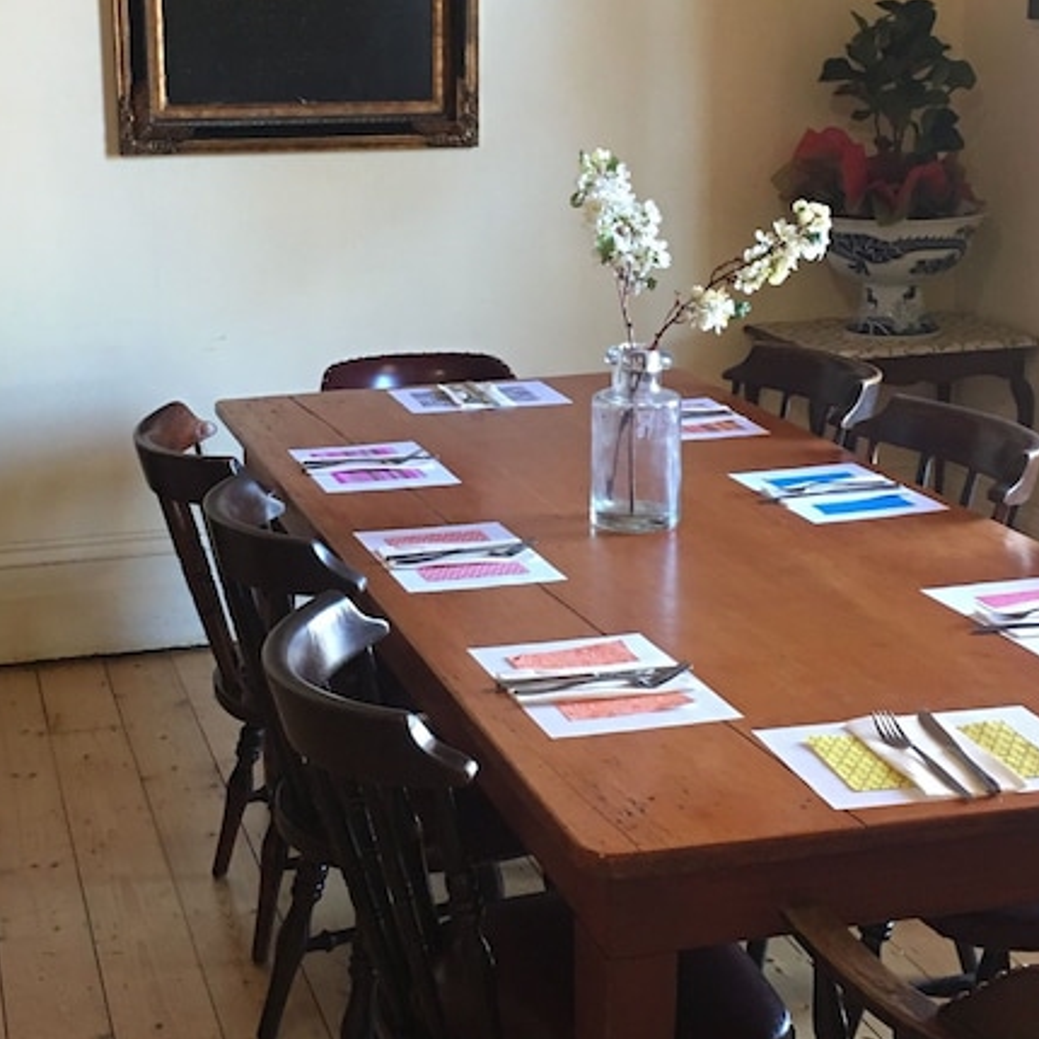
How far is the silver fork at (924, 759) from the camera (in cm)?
192.6
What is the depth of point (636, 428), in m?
2.67
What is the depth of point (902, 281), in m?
4.49
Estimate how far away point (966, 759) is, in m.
1.90
